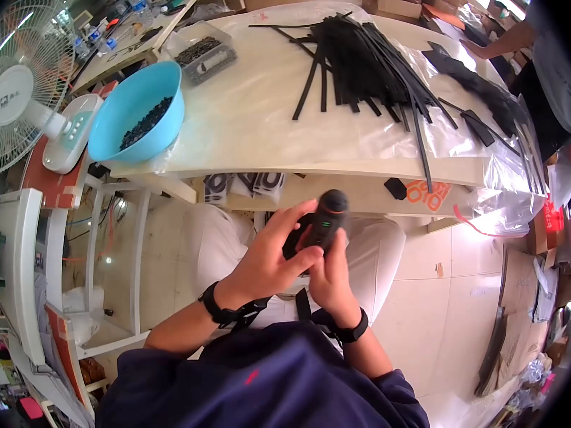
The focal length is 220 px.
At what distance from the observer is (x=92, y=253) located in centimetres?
92.9

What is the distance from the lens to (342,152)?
0.335m

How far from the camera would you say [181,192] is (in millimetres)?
618

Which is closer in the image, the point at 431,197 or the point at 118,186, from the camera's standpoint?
the point at 431,197

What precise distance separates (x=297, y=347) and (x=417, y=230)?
1.009 meters

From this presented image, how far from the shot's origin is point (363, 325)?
1.031ft

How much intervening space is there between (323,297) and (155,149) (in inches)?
14.56

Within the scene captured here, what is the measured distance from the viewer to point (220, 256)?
536 mm

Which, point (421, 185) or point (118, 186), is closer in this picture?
point (421, 185)

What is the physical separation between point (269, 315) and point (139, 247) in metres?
0.815

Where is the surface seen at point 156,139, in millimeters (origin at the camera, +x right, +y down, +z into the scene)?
(-211, -125, 302)

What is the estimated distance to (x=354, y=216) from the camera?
0.770 metres

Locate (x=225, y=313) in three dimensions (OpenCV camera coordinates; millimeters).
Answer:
(-84, 144, 284)

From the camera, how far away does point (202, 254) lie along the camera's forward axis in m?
0.529

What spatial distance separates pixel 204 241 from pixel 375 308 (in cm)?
47.0

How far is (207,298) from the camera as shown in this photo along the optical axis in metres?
0.282

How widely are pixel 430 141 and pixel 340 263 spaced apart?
0.935 feet

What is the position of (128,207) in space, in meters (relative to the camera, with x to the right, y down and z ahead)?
(-1.005, -0.043, 1.153)

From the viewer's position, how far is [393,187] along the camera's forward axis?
26.85 inches

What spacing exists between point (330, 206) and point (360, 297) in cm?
33.9
